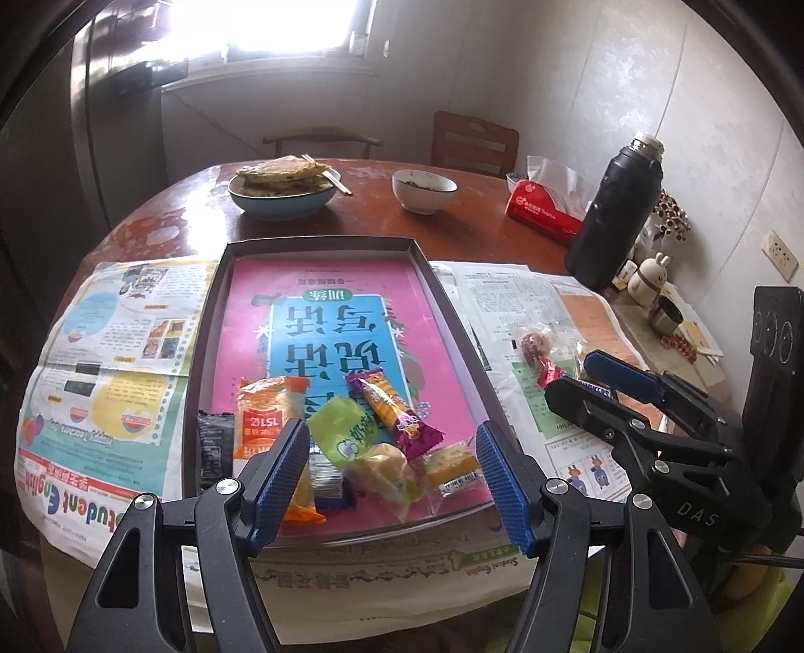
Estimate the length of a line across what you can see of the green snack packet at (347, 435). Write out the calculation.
Actual size: about 3.8 cm
Edges: (322, 406), (363, 453)
Apparent size = sqrt((363 - 322)^2 + (453 - 406)^2) = 62 px
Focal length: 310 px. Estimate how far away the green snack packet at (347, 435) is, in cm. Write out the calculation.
Distance = focal length * actual size / apparent size = 310 * 3.8 / 62 = 19.0 cm
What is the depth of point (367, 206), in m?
0.507
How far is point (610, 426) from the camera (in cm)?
10.5
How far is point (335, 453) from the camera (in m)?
0.160
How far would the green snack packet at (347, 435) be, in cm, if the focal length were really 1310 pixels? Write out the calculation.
Distance = focal length * actual size / apparent size = 1310 * 3.8 / 62 = 80.3 cm
